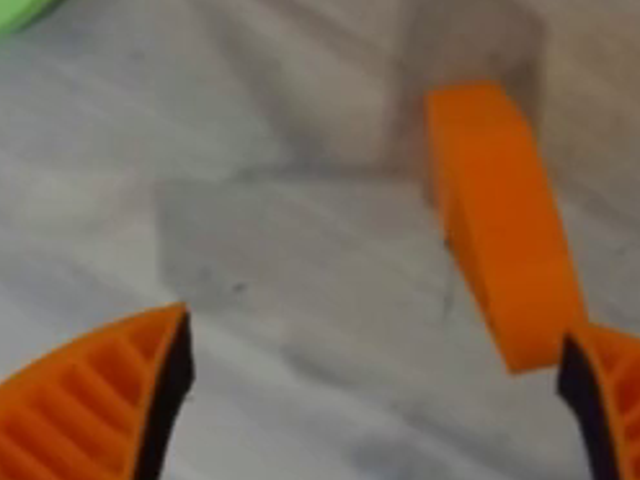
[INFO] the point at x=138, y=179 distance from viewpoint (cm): 27.4
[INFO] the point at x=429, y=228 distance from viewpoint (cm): 27.7
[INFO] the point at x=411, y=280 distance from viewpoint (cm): 28.3
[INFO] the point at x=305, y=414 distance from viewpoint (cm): 30.4
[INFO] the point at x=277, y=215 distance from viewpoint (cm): 27.7
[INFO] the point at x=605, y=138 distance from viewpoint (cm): 26.4
